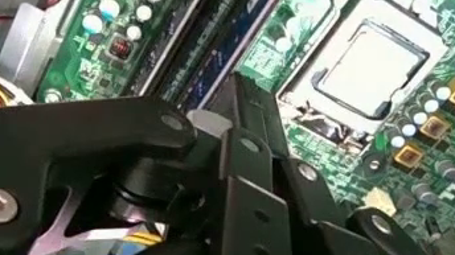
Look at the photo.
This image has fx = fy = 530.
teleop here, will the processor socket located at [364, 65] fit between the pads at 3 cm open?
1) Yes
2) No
2
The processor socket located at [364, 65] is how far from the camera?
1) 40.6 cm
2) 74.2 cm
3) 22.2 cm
3
